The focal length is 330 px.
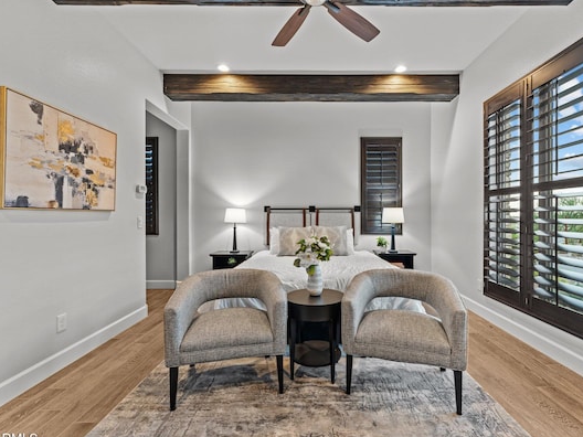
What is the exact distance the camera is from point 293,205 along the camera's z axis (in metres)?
5.12

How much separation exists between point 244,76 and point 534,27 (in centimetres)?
323

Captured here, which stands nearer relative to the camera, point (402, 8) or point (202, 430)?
point (202, 430)

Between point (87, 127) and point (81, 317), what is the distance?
1.62 metres

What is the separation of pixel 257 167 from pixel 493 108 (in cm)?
318

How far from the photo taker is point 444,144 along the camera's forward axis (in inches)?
189

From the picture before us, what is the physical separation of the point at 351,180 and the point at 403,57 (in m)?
1.83

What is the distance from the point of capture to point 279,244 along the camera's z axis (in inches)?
170

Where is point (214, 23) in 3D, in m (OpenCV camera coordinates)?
(-0.73, -1.87, 3.29)

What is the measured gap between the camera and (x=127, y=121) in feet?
12.0

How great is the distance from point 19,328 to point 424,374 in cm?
285

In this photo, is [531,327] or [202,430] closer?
[202,430]

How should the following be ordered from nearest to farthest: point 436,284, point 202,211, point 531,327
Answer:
point 436,284 < point 531,327 < point 202,211

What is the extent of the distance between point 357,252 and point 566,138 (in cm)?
273

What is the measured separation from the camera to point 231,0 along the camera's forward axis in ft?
8.88

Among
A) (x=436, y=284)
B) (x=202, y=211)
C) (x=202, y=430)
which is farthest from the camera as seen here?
(x=202, y=211)

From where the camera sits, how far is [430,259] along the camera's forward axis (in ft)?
16.7

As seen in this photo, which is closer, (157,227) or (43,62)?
(43,62)

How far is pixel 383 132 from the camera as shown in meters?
5.12

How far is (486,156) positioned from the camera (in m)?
3.66

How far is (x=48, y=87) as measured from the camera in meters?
2.62

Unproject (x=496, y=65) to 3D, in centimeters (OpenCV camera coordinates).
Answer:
(222, -165, 350)

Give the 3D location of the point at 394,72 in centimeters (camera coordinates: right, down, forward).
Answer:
(135, -190, 430)
